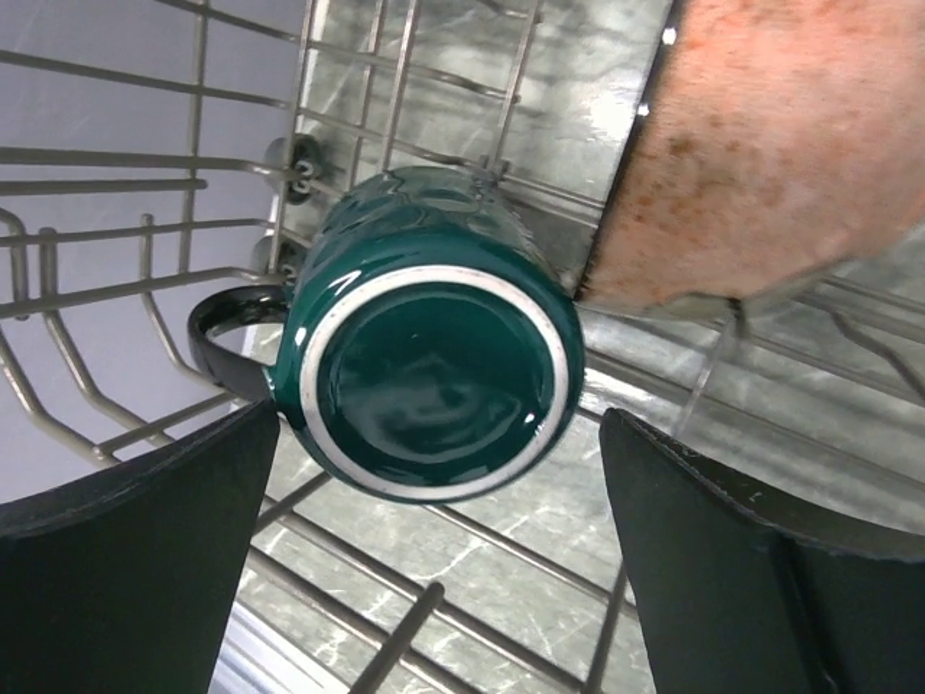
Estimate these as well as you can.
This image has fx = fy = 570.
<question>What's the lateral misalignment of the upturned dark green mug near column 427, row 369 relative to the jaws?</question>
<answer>Left: 0.3 cm</answer>
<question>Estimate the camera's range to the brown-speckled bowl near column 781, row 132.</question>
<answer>9.7 cm</answer>
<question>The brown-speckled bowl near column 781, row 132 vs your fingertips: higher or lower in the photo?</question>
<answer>Higher</answer>
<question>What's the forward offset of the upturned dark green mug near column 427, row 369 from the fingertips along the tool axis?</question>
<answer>1.0 cm</answer>
